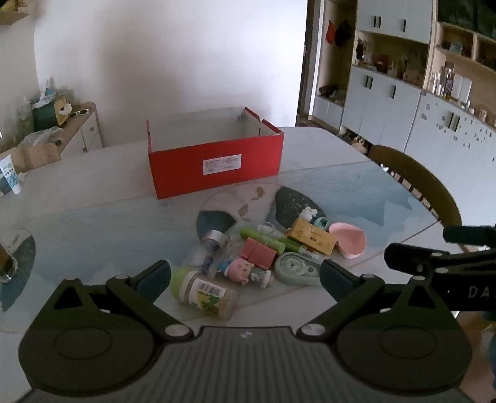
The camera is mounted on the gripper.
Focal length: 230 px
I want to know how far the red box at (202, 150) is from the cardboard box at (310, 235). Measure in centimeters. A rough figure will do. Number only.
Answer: 24
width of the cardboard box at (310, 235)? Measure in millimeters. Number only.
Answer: 31
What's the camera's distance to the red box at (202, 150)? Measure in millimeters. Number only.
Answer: 407
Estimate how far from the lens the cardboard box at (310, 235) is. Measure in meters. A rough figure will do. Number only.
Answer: 0.33
